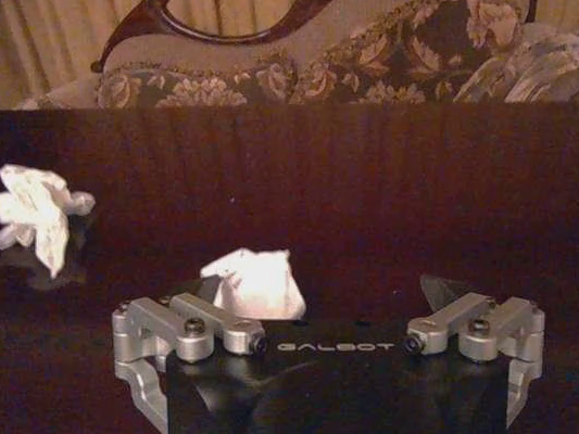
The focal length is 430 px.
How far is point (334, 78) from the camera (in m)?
1.384
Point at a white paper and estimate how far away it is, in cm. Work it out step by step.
Pixel: (38, 201)
Edges: (20, 243), (54, 172)
Size in the image = sqrt((54 - 20)^2 + (243 - 172)^2) = 79 px
Real size ≈ 5.5 cm
Depth = focal length * real size / size in the image = 430 * 5.5 / 79 = 29.9 cm
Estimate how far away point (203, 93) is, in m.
1.485
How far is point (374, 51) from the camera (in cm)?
135.4
